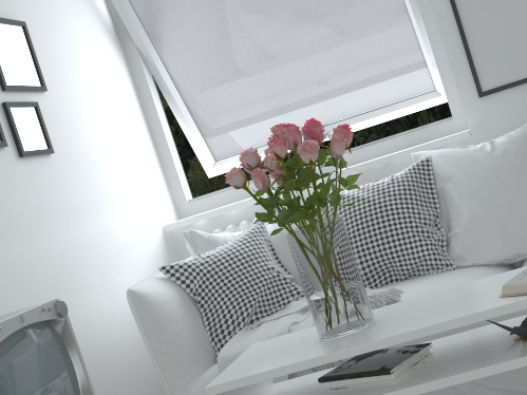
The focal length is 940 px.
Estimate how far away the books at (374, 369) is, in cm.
256.3
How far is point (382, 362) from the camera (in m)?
2.562
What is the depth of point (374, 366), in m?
2.558
